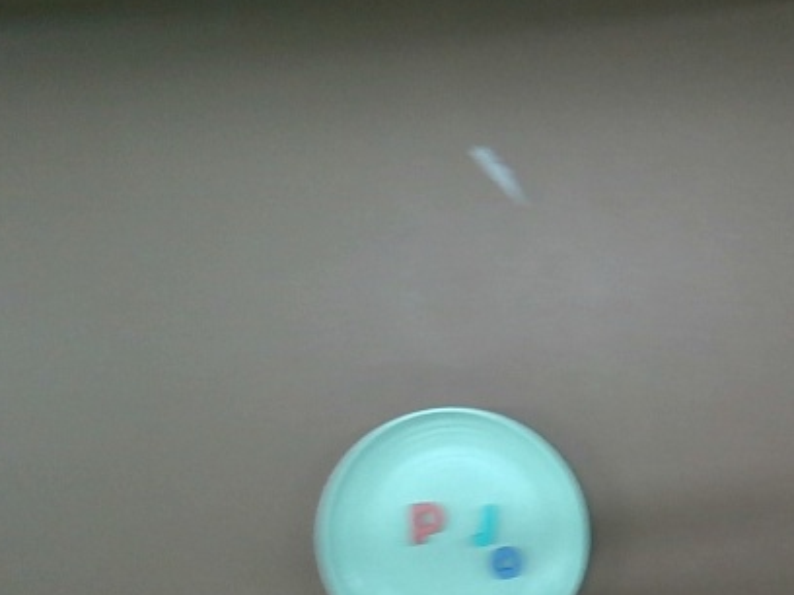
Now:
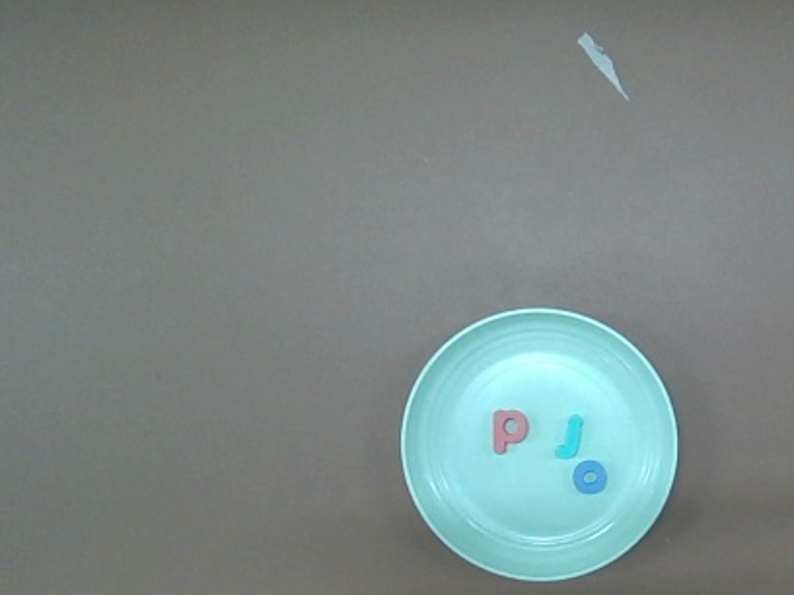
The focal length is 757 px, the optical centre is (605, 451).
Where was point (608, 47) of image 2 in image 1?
[502, 158]
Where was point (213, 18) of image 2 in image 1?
[124, 146]
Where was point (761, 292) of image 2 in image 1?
[661, 379]
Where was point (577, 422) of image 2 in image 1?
[492, 511]
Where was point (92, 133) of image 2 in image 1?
[8, 257]
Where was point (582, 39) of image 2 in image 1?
[477, 152]
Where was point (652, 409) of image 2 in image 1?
[561, 496]
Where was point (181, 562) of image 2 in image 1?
out of view
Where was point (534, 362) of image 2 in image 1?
[446, 457]
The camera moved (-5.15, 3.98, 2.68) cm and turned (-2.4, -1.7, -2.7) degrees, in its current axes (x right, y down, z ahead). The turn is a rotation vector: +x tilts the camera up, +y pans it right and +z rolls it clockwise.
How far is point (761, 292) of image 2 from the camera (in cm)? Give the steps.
Same point in image 1: (661, 379)
Lens distortion: small
Without the rotation = (661, 379) rotated by (2.4, 1.7, 2.7) degrees = (688, 350)
Disparity in x = 688 - 761 = -73 px
Pixels from centre = 688 - 605 = 83 px
Depth = (focal length * move right - pixels from centre * move ahead) / disparity = (757 * (-5.15) - 83 * 2.68) / (-73) = (-3898.55 - 222.44) / (-73) = -4120.99 / (-73) = 56.5 cm
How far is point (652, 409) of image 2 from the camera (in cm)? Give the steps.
Same point in image 1: (561, 496)
Lens distortion: small
Without the rotation = (561, 496) rotated by (2.4, 1.7, 2.7) degrees = (582, 463)
Disparity in x = 582 - 652 = -70 px
Pixels from centre = 582 - 605 = -23 px
Depth = (focal length * move right - pixels from centre * move ahead) / disparity = (757 * (-5.15) - (-23) * 2.68) / (-70) = (-3898.55 - (-61.64)) / (-70) = -3836.91 / (-70) = 54.8 cm
